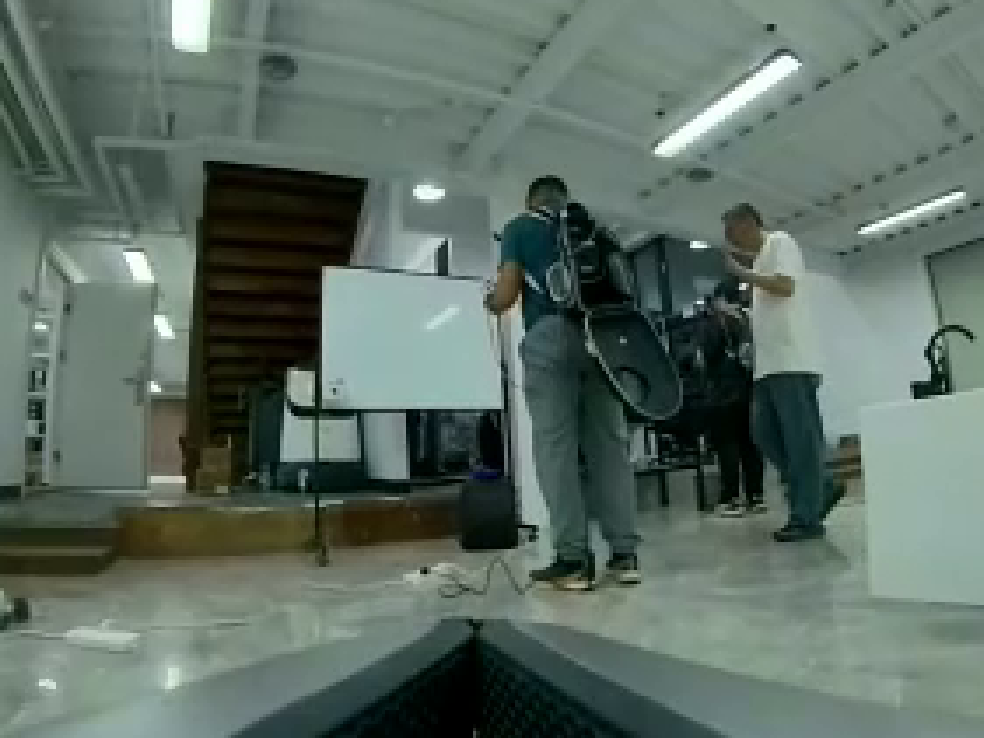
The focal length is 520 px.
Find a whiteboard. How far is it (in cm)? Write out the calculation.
Pixel: (404, 341)
Endpoints: (323, 339), (495, 339)
Apparent size = 495 - 323 = 172 px
Physical size ≈ 107.7 cm
Depth = focal length × physical size / apparent size = 520 × 107.7 / 172 = 325.6 cm
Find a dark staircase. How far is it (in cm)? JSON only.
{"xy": [271, 229], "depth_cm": 404.2}
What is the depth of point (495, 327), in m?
3.404
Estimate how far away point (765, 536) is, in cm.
240.0
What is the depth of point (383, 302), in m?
3.080
